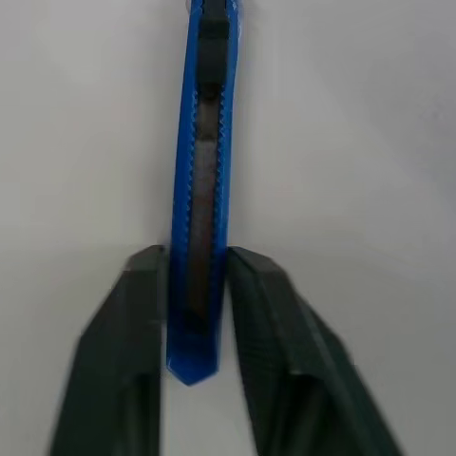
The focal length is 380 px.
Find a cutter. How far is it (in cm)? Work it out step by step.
Location: (200, 180)
Edge pixels: (174, 190), (229, 193)
Apparent span = sqrt((229 - 174)^2 + (193 - 190)^2) = 55 px
Real span ≈ 1.4 cm
Distance from the camera = focal length * real span / apparent span = 380 * 1.4 / 55 = 9.7 cm
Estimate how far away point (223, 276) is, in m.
0.095
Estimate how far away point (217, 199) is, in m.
0.097
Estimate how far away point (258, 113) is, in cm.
10.7
